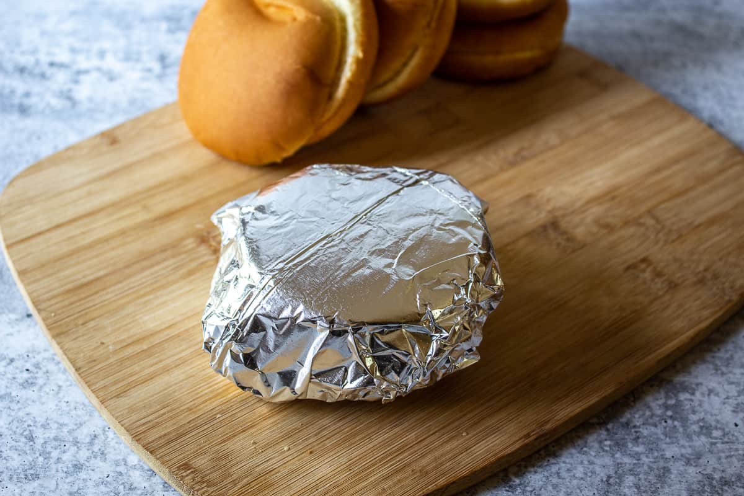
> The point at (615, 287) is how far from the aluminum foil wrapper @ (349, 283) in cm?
Roughly 14.2 centimetres in a straight line.
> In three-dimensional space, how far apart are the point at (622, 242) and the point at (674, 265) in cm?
Around 2.7 centimetres, point to point.
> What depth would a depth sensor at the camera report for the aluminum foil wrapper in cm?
Estimated at 44.8 centimetres.
